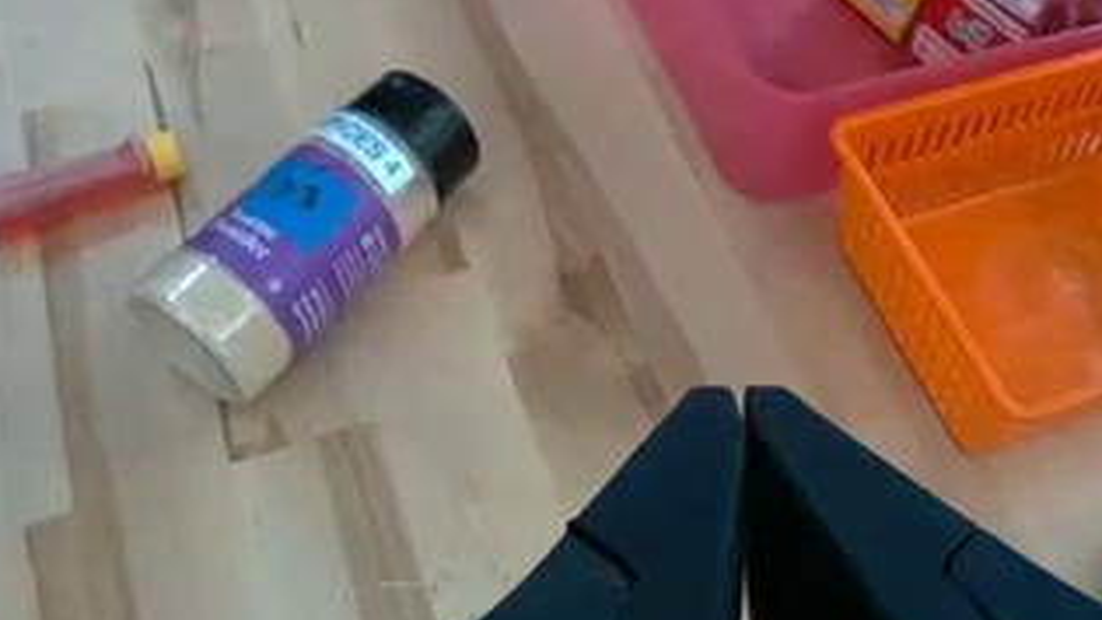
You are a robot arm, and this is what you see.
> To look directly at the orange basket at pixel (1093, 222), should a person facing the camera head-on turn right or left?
left
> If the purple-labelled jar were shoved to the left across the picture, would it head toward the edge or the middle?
the edge
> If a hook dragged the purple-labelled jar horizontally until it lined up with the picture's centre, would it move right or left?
right
